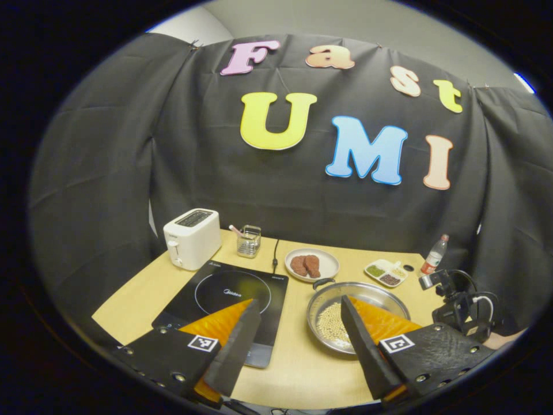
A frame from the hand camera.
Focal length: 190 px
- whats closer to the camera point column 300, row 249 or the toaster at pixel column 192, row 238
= toaster at pixel column 192, row 238
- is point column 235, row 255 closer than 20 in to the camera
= no
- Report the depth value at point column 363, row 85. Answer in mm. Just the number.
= 632
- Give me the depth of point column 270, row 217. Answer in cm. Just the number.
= 91.7
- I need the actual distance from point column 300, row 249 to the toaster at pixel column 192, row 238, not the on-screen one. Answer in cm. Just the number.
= 44.7
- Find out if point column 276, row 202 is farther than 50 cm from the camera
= yes
